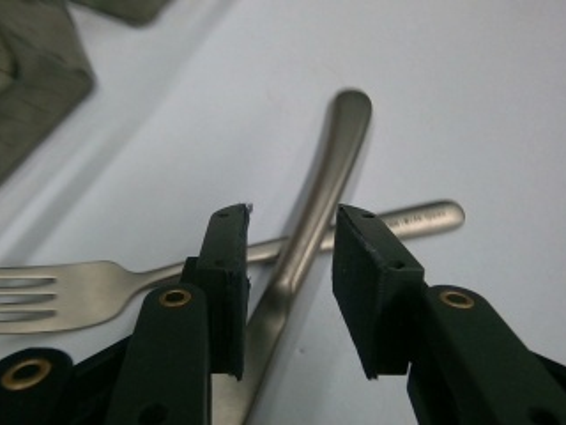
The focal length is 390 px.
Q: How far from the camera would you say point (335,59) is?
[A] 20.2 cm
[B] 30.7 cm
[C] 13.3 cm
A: [A]
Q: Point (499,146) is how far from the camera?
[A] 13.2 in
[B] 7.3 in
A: [B]
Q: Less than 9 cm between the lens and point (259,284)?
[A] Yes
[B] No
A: [B]
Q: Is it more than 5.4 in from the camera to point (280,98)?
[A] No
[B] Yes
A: [B]
